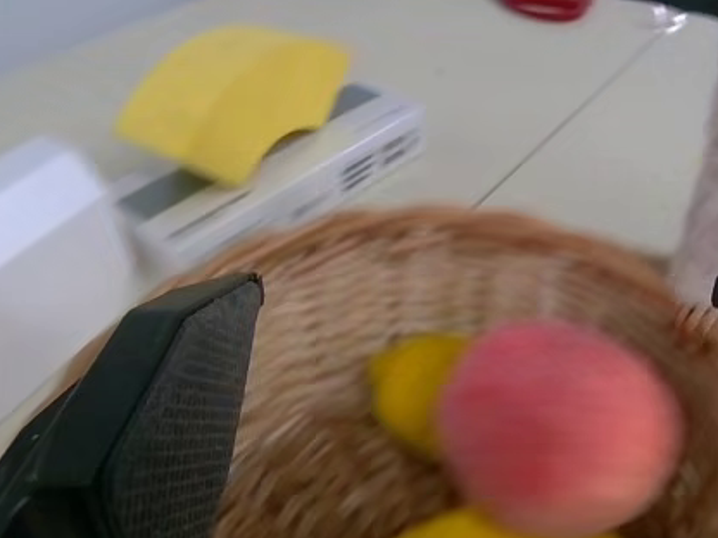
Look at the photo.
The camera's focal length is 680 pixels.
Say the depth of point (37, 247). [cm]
30.6 centimetres
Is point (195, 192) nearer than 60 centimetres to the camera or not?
yes
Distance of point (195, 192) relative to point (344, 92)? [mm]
132 millimetres
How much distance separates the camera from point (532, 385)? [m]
0.202 metres
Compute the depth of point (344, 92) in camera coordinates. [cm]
46.0 centimetres
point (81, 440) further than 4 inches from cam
no
